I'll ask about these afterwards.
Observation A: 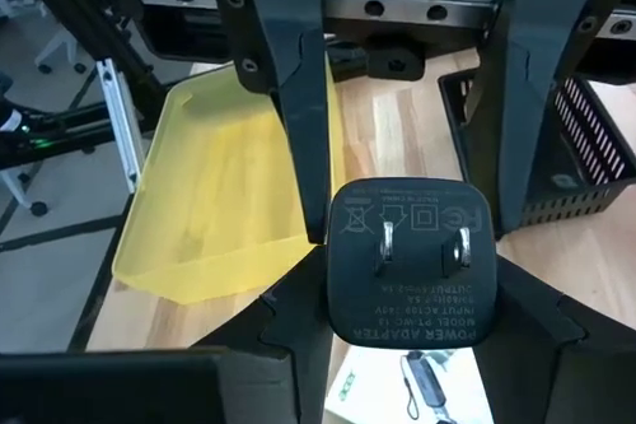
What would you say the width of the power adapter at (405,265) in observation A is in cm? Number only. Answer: 3.1
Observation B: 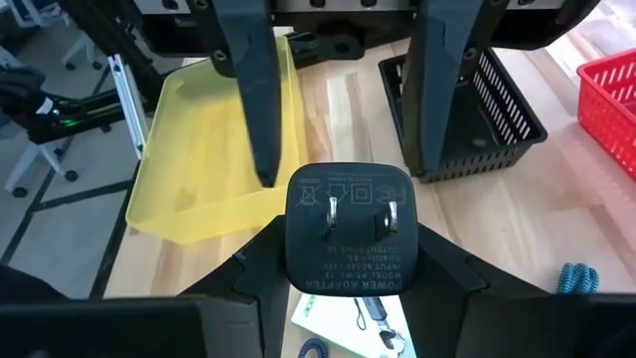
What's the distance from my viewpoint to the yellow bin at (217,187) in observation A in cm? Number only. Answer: 44.1
